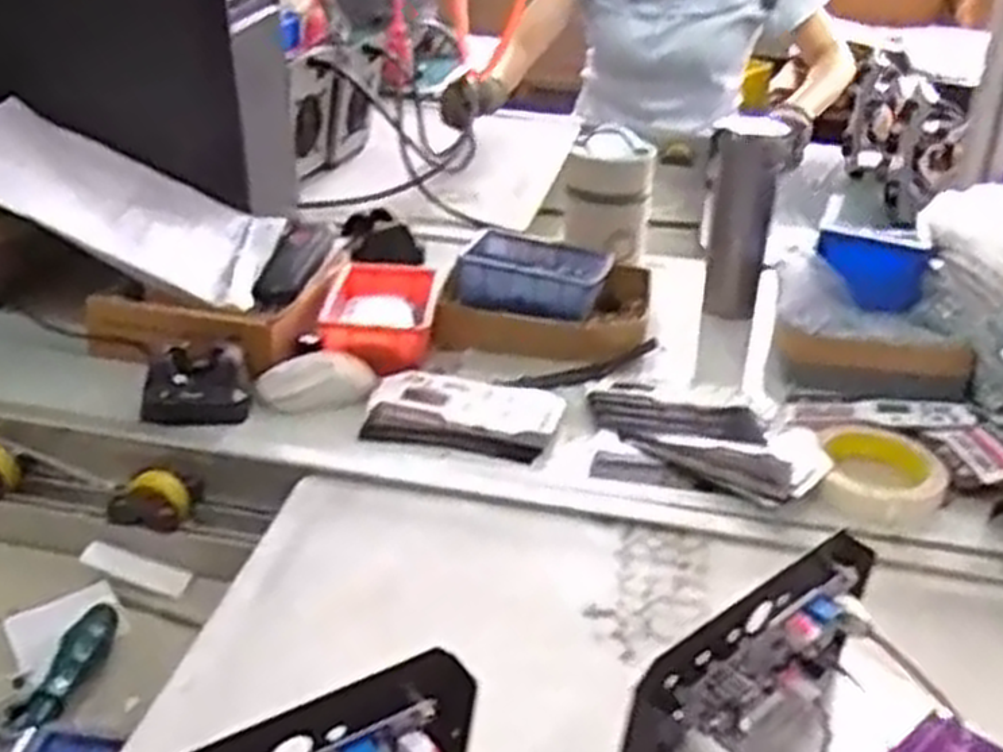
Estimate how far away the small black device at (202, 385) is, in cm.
88.4
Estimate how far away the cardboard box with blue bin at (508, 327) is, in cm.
106.3
